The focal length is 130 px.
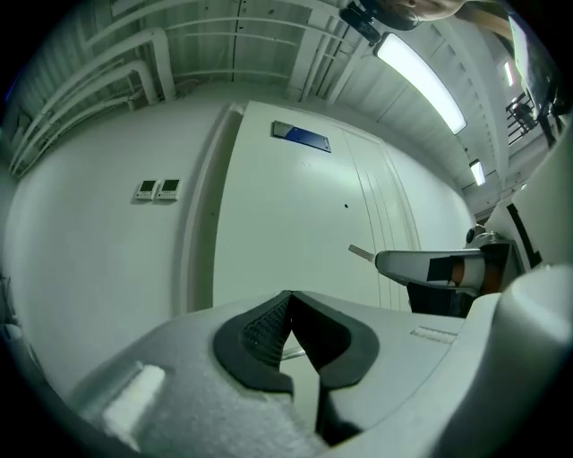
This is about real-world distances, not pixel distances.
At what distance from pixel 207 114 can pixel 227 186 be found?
0.545 metres

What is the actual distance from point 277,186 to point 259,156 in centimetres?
13.3

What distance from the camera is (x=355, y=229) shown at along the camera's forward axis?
461mm

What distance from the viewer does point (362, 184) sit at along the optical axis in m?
0.554

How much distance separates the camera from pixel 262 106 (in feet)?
1.728

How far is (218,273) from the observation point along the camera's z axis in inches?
11.41

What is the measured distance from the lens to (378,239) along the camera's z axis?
0.487 meters

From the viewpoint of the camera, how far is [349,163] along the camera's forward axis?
57.4 centimetres

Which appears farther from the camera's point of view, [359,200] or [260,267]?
[359,200]

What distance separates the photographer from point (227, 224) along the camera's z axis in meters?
0.332

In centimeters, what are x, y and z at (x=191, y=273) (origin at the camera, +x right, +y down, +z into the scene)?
(-27.1, 13.4, 31.2)

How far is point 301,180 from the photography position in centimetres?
44.8

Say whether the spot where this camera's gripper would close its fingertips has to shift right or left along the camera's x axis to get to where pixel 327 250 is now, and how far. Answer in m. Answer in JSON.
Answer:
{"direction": "right", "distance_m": 0.108}

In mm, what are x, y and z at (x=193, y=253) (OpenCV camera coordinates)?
(-269, 81, 330)

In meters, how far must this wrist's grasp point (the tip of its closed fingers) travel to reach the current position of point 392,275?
0.107

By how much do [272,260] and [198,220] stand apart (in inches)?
10.00

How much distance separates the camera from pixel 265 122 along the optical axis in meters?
0.489

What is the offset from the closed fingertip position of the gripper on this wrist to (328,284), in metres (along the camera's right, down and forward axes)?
(0.106, 0.122, 0.257)

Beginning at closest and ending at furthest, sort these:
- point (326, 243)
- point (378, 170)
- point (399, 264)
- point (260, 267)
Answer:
point (399, 264) → point (260, 267) → point (326, 243) → point (378, 170)

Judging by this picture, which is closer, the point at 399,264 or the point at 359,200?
the point at 399,264

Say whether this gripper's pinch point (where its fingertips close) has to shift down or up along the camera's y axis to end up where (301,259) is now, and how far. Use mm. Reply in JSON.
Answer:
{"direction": "down", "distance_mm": 44}

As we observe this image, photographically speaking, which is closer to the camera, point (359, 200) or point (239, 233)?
point (239, 233)

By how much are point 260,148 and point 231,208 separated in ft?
0.843

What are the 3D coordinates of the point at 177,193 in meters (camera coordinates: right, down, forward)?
(-0.370, -0.105, 0.366)

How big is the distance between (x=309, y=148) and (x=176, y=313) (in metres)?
0.730

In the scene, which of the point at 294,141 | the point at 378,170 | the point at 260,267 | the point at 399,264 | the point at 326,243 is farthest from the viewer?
the point at 378,170

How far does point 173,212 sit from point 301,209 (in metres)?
0.412
